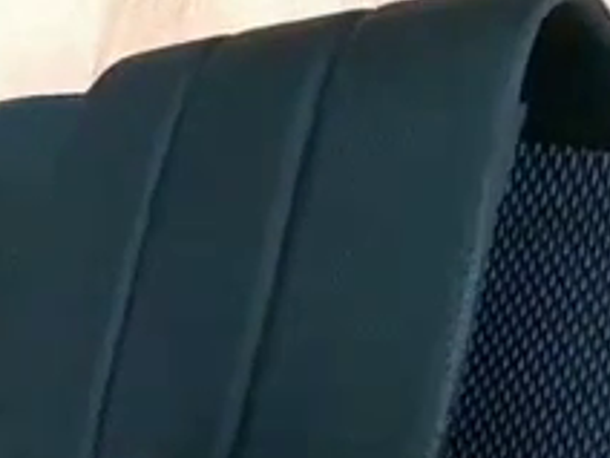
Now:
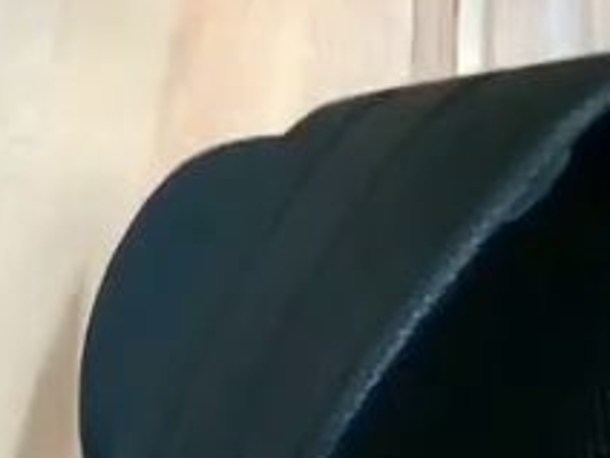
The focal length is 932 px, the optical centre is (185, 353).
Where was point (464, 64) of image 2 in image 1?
out of view
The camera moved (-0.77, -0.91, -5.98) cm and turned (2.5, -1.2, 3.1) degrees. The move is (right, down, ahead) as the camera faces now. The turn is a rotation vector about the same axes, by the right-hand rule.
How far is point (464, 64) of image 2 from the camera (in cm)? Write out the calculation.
Same point in image 1: out of view, so can't triangulate
Depth ≈ 24.2 cm
